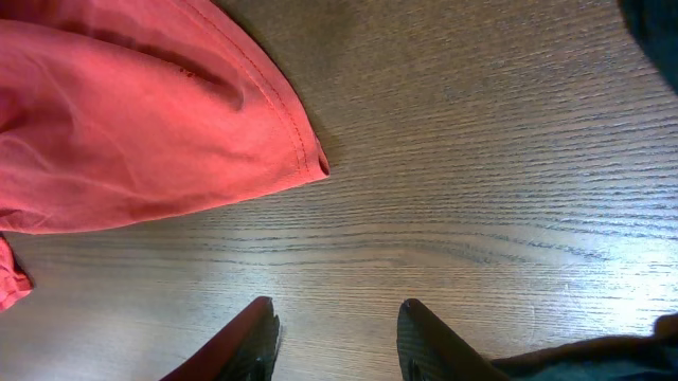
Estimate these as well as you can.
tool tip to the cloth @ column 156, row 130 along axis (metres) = 0.149
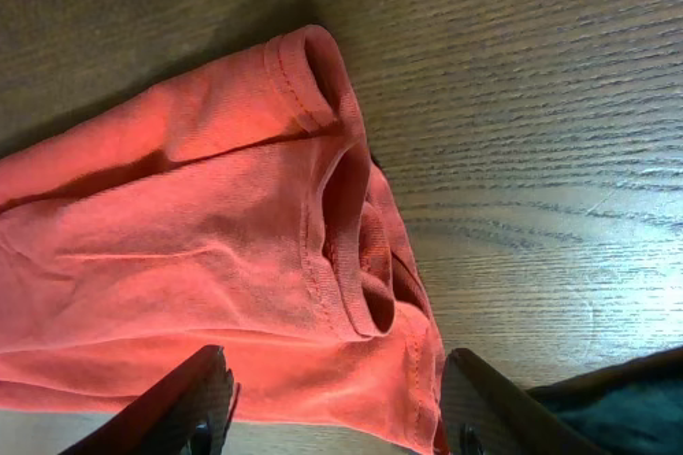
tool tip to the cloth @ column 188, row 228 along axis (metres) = 0.078
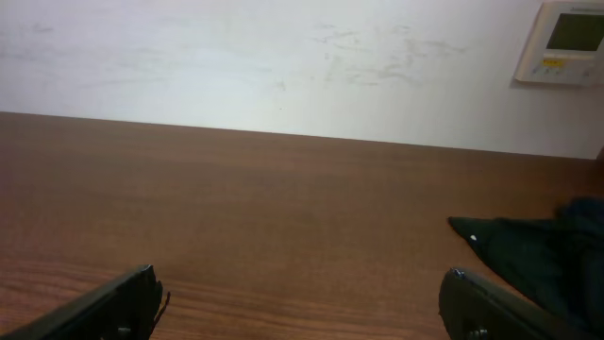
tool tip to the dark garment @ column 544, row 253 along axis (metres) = 0.206
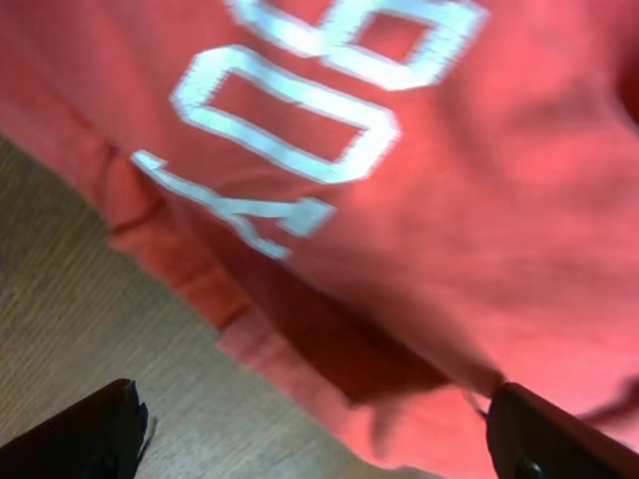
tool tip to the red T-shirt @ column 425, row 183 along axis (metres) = 0.014
